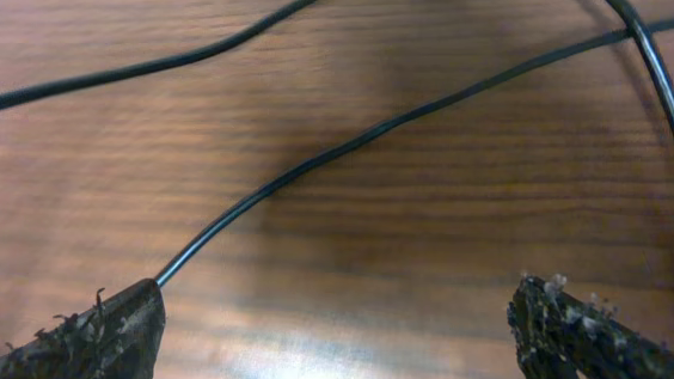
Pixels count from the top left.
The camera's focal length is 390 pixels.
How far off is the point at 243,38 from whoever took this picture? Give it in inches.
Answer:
6.8 in
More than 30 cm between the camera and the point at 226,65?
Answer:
No
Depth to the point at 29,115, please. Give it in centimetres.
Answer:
17.4 cm
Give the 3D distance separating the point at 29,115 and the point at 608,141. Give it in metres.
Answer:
0.250 m
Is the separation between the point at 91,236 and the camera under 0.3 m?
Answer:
Yes
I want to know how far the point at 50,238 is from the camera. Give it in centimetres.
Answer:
16.3 cm
